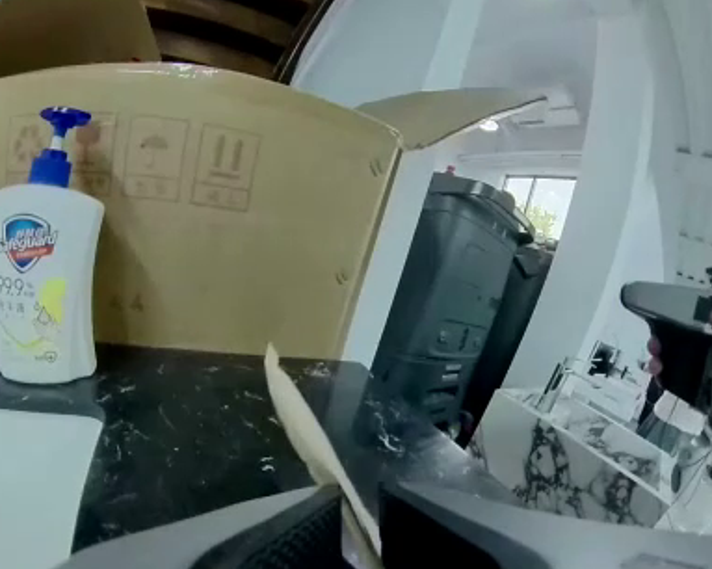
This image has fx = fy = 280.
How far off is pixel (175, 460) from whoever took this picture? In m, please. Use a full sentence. The camera sees pixel (175, 460) at a depth of 0.127 m.
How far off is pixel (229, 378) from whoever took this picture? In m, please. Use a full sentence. The camera sees pixel (229, 378) at a depth of 0.240 m.
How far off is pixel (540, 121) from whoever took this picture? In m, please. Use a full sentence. The camera sees pixel (540, 121) at a depth of 4.967 m.
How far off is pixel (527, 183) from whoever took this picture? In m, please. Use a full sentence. The camera sees pixel (527, 183) at a depth of 5.794 m.
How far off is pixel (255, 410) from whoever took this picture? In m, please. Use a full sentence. The camera sees pixel (255, 410) at a depth of 0.204 m.
